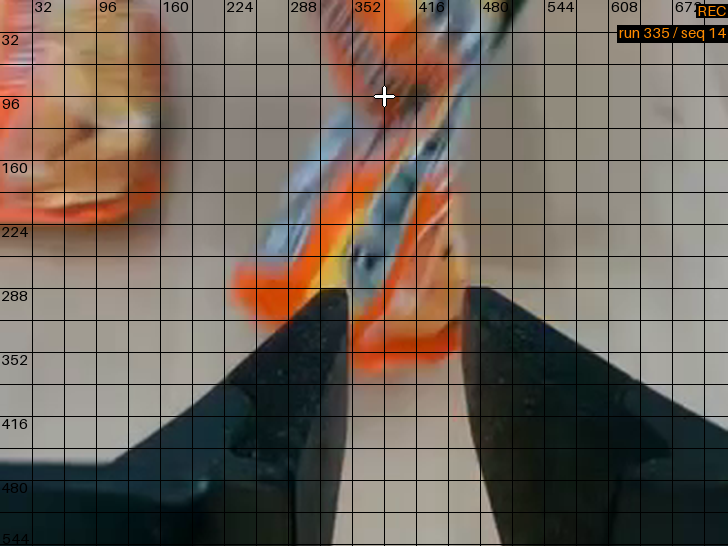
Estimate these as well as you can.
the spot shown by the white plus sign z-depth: 18.3 cm
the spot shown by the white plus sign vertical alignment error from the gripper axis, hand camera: 1.5 cm up
